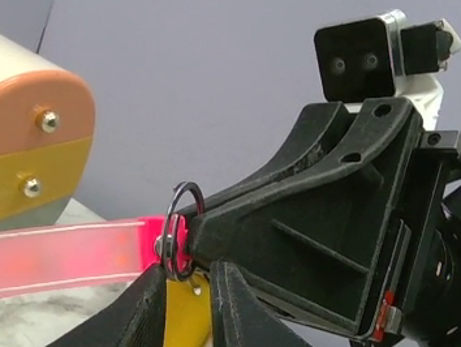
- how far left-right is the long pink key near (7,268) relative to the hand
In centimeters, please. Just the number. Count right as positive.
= -4.8
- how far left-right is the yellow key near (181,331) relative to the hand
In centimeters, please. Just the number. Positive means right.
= -0.3
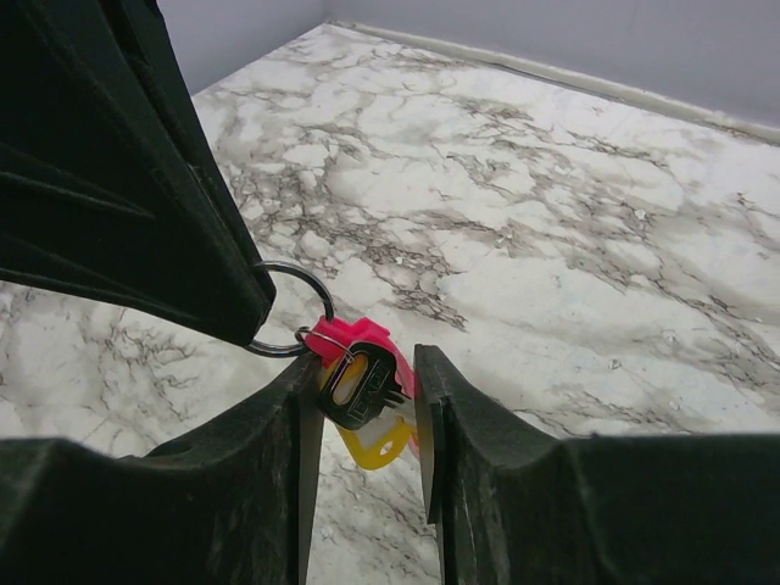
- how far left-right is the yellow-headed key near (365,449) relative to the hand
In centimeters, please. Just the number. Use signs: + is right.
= -0.2
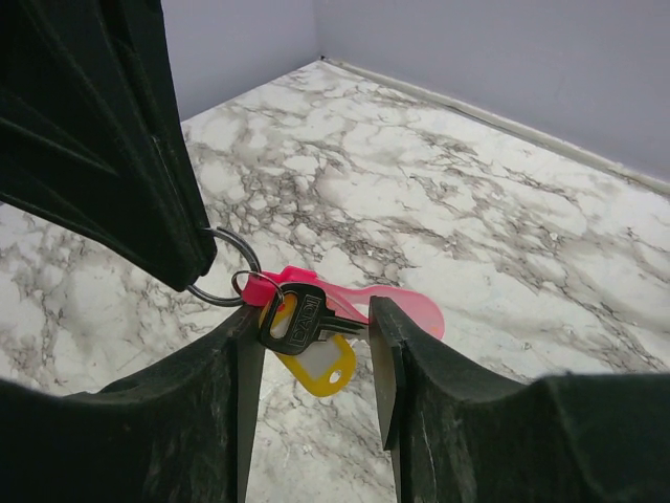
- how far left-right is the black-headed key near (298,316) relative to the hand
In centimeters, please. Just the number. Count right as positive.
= -0.6
